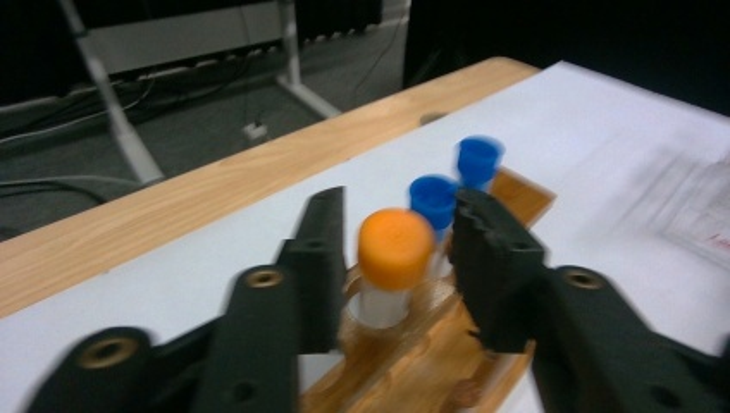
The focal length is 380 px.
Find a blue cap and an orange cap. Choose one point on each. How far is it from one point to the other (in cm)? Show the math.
Blue cap: at (479, 148), depth ≈ 13.8 cm
Orange cap: at (396, 241), depth ≈ 8.4 cm
Offset in the image plane ≈ 4.6 cm
Depth offset = 13.8 - 8.4 = 5.4 cm
Total distance = √(offset in the image plane² + depth offset²) = √(4.6² + 5.4²) = 7.1 cm
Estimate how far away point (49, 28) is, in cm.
152.1
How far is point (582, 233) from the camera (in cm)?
28.4
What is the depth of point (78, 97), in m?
1.66
